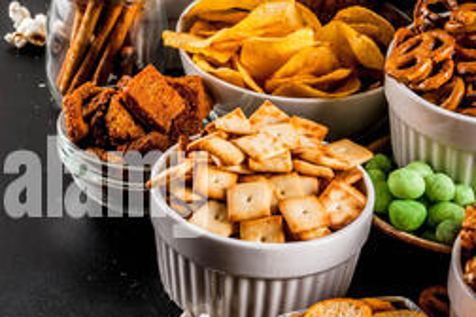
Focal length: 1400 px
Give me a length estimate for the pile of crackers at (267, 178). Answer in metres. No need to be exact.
~0.10 m

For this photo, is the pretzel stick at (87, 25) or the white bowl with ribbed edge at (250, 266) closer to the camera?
The white bowl with ribbed edge

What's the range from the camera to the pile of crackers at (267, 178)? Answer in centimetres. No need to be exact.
~67 cm

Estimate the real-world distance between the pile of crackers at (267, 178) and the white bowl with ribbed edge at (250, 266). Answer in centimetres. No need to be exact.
~5 cm

